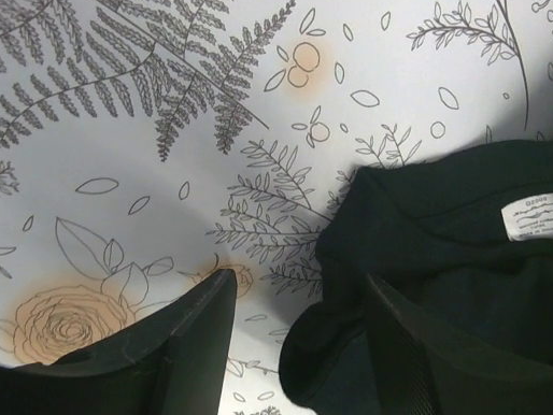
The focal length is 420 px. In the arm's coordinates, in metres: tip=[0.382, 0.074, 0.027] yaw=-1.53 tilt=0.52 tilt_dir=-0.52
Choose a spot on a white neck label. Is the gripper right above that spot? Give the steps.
White neck label: pixel (543, 218)
Going straight down, the gripper lands at: (285, 263)
Offset right in the picture ≈ 0.105 m
Offset up in the picture ≈ 0.012 m
Picture right, in the arm's axes = (cos(yaw), sin(yaw)) = (cos(-1.53), sin(-1.53)) = (0.041, -0.999)
Picture up, in the arm's axes = (-sin(yaw), cos(yaw)) = (0.999, 0.041)
Move = offset right * picture right + offset up * picture up = 0.105 * (0.041, -0.999) + 0.012 * (0.999, 0.041) = (0.016, -0.104) m
Target = tip + move = (0.382, 0.074) + (0.016, -0.104) = (0.398, -0.030) m
Length of the move = sqrt(0.016^2 + (-0.104)^2) = 0.105 m
Lined up (within 0.02 m)? 0.105 >= 0.02, so no
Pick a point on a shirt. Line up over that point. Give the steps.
Shirt: pixel (480, 291)
Going straight down, the gripper lands at: (285, 263)
Offset right in the picture ≈ 0.077 m
Offset up in the picture ≈ -0.016 m
Picture right, in the arm's axes = (cos(yaw), sin(yaw)) = (cos(-1.53), sin(-1.53)) = (0.041, -0.999)
Picture up, in the arm's axes = (-sin(yaw), cos(yaw)) = (0.999, 0.041)
Move = offset right * picture right + offset up * picture up = 0.077 * (0.041, -0.999) + (-0.016) * (0.999, 0.041) = (-0.013, -0.078) m
Target = tip + move = (0.382, 0.074) + (-0.013, -0.078) = (0.369, -0.004) m
Length of the move = sqrt((-0.013)^2 + (-0.078)^2) = 0.079 m
Lined up to begin with (within 0.02 m)? 0.079 >= 0.02, so no
